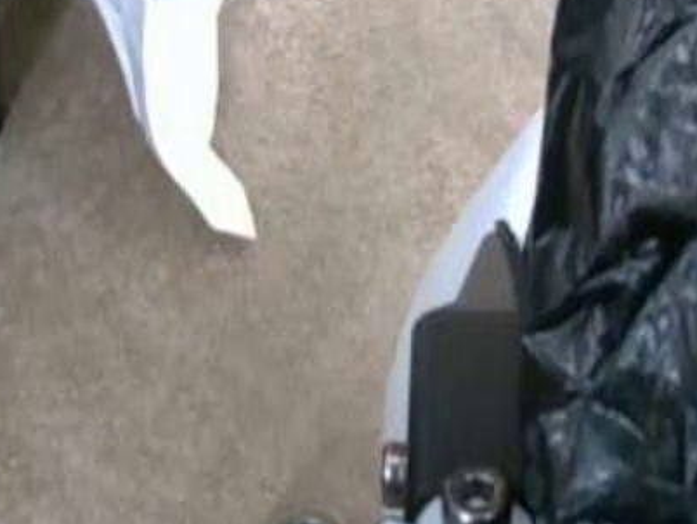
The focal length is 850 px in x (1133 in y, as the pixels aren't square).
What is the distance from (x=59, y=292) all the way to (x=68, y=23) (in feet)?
0.44

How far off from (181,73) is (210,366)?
120 millimetres

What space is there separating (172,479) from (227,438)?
0.03m

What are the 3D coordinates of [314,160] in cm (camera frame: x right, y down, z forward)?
(-1.9, -4.8, 54.8)

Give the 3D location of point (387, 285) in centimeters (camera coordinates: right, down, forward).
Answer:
(2.6, 1.1, 52.8)

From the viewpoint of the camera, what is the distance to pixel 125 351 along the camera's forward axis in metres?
0.47

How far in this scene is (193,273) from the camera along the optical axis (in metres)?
0.50

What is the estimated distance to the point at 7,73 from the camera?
1.663 ft

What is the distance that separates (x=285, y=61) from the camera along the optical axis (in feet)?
1.87

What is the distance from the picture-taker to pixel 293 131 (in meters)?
0.55

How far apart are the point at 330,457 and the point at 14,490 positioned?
0.520 ft

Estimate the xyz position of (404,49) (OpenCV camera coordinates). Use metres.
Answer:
(0.042, -0.113, 0.605)

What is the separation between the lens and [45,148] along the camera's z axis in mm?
498

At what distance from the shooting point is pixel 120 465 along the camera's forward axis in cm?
44.6

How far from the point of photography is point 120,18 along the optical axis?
1.502 feet

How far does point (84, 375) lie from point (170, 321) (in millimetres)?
50

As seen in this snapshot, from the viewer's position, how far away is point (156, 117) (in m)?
0.44

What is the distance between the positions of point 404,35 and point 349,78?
0.183 ft
